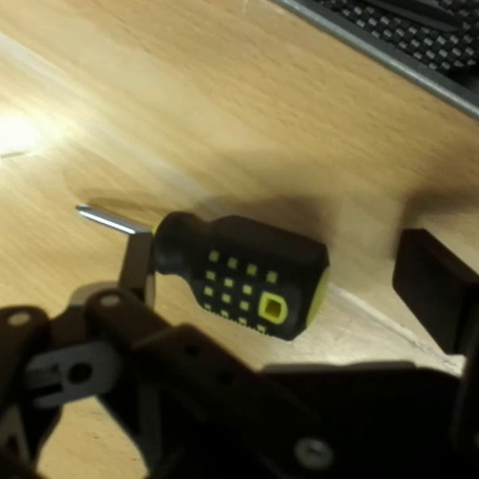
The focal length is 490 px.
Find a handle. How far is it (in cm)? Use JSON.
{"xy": [251, 279], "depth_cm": 15.0}
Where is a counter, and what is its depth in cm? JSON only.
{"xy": [178, 113], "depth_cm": 17.1}
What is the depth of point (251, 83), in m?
0.16
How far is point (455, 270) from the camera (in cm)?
12.9
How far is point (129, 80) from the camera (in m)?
0.17
